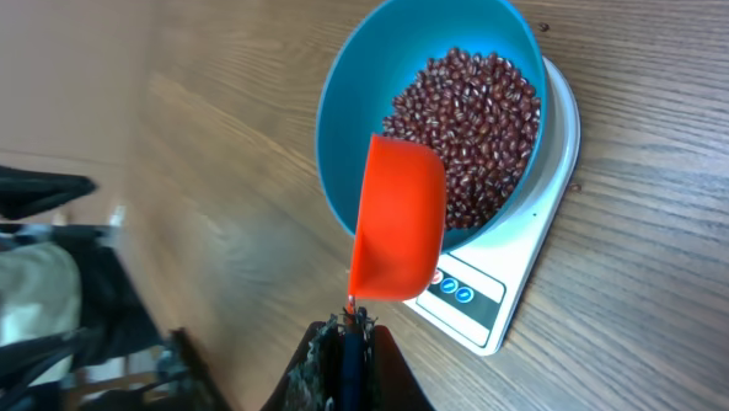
(1) How far is pixel x=503, y=294 from where the picture was taken? Answer in inches. Use a full sentence.
Solution: Measured from the camera, pixel x=503, y=294 is 11.0 inches away.
(2) Can you tell me whether pixel x=35, y=6 or pixel x=330, y=215 is closer to the camera? Use a full sentence.
Solution: In the depth comparison of pixel x=35, y=6 and pixel x=330, y=215, the closer one is pixel x=330, y=215.
(3) Pixel x=180, y=166 is how far from the camera? Answer in inches. Use a full sentence.
Solution: Seen from the camera, pixel x=180, y=166 lies at a depth of 27.8 inches.
